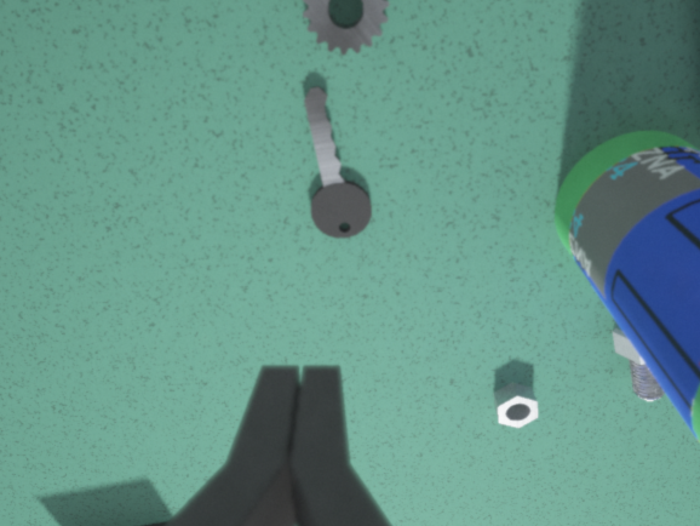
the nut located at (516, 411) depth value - 9 in
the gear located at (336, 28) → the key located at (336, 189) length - 2 in
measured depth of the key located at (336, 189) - 7 in
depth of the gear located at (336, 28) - 6 in
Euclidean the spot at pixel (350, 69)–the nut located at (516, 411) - 6 in
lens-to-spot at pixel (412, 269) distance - 8 in
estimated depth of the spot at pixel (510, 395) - 9 in
